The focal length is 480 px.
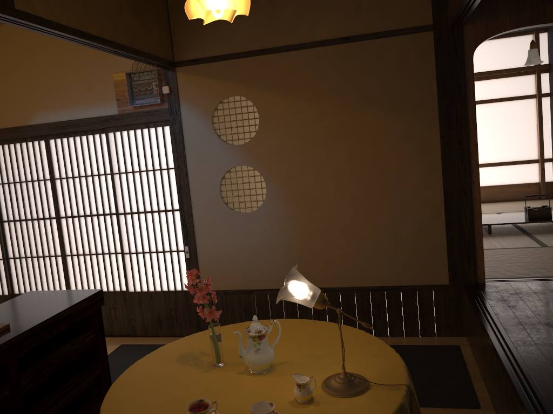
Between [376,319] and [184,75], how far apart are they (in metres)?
2.65

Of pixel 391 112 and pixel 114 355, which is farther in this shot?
pixel 114 355

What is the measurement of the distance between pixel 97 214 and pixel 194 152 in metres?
1.18

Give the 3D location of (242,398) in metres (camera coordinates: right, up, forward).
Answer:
(-0.14, -0.83, 1.93)

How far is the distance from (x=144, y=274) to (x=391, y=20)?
443 cm

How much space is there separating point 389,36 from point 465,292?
6.81ft

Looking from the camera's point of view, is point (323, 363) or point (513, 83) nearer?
point (323, 363)

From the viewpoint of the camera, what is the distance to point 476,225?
3763 mm

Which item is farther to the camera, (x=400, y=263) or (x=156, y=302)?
(x=156, y=302)

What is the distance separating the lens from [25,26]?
254 cm

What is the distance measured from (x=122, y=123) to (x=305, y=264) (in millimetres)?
2076

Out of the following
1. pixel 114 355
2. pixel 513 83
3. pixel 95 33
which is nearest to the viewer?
pixel 95 33

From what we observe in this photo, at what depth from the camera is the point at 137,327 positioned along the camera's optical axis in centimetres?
458

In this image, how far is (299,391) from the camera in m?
1.84

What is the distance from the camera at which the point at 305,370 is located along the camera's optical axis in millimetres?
2112

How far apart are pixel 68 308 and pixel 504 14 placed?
3.53 m

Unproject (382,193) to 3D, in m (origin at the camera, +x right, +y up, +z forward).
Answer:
(0.86, 0.00, 3.90)

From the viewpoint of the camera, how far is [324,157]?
396 centimetres

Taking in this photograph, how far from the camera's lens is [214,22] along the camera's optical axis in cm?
404

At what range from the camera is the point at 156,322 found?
4520 millimetres

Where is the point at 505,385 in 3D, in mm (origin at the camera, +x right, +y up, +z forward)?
(1193, -1006, 2497)

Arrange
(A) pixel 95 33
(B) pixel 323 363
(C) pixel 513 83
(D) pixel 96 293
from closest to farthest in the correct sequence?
1. (B) pixel 323 363
2. (D) pixel 96 293
3. (A) pixel 95 33
4. (C) pixel 513 83

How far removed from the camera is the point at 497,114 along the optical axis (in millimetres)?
11404
